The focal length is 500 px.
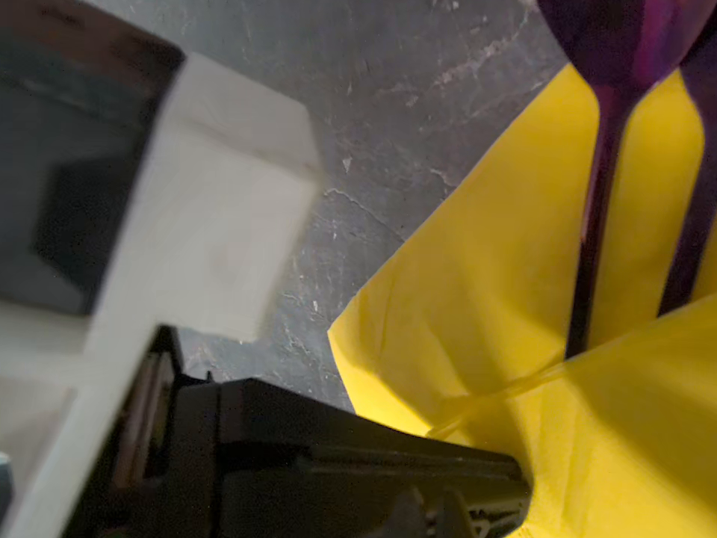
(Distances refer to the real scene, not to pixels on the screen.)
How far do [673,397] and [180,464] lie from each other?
0.331ft

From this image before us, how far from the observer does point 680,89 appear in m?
0.08

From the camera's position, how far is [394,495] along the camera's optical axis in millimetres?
118

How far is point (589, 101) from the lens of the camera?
0.10 m

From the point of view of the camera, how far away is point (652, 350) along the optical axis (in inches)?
3.61

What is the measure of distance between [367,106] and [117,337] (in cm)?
11.8

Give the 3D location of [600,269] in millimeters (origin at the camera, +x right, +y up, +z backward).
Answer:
(53, 0, -103)

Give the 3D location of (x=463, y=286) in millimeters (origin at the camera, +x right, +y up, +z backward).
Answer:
(31, -4, -141)

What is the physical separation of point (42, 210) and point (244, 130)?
0.02m

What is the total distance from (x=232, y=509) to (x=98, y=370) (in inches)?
1.97

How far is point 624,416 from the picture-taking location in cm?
9.9

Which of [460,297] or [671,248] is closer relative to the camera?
[671,248]

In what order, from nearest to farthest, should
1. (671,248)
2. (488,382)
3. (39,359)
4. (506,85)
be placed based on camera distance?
(39,359)
(671,248)
(506,85)
(488,382)

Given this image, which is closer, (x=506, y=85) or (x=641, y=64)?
(x=641, y=64)

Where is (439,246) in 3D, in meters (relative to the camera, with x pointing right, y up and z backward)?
(0.025, 0.006, -0.147)

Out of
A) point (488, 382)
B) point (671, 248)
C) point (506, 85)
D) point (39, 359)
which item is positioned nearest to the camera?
point (39, 359)

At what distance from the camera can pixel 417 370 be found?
0.17 m

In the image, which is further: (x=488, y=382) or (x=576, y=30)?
(x=488, y=382)

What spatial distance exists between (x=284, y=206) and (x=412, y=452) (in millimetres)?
84

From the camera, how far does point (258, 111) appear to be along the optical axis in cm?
6.5

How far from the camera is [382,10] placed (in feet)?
0.49

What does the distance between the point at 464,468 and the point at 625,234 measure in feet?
0.22

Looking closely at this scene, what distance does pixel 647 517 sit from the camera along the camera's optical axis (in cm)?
9.9
